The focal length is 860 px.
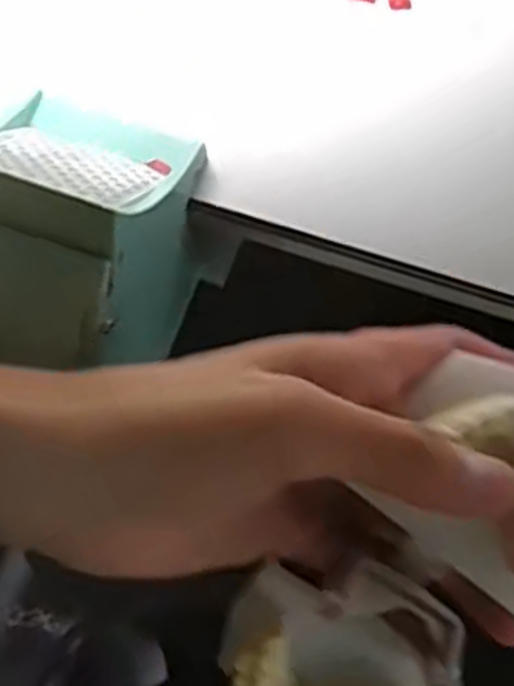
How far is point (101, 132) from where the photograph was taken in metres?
0.352

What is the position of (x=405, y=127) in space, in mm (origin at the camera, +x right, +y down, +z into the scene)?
(71, -103, 402)

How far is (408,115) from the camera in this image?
1.312 ft

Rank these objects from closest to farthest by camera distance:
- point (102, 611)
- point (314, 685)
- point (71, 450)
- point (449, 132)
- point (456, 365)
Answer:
point (71, 450) < point (456, 365) < point (314, 685) < point (102, 611) < point (449, 132)

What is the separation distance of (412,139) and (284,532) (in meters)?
0.212

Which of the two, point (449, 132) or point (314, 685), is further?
point (449, 132)

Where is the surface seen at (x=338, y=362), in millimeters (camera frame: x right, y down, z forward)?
(24, 5, 245)

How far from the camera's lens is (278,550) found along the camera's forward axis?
278mm

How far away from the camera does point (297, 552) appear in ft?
0.919

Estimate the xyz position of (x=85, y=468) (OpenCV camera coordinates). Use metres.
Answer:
(-0.044, 0.032, 0.231)

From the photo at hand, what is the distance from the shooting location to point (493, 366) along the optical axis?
26.0 centimetres

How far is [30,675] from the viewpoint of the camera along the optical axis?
12.37 inches

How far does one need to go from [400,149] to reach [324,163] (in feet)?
0.128

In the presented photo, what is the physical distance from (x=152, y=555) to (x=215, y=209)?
0.145 meters

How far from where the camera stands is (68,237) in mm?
282

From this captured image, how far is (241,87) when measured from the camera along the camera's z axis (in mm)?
414

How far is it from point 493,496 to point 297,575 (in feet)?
0.273

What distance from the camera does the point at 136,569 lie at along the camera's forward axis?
10.31 inches

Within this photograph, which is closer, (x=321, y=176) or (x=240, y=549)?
(x=240, y=549)

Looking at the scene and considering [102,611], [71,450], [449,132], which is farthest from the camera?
[449,132]

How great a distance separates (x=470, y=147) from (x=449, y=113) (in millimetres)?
19

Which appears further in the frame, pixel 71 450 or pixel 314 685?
pixel 314 685

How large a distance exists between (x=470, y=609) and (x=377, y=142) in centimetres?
23.1
